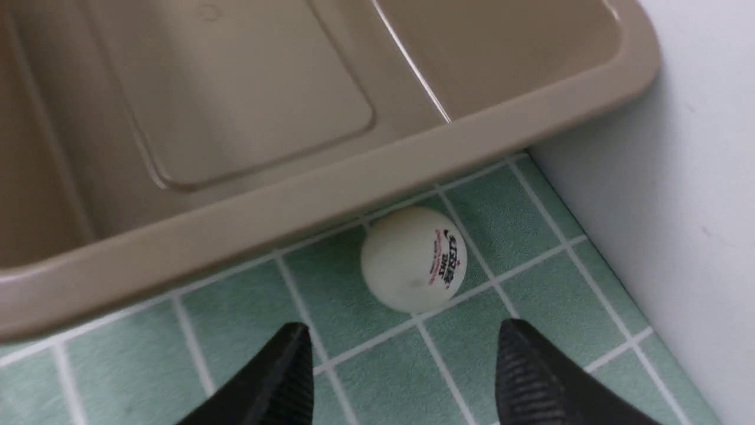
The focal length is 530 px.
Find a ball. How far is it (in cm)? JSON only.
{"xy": [413, 248], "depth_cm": 19.0}
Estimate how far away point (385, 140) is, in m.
0.241
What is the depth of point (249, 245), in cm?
11.5
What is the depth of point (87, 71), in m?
0.222
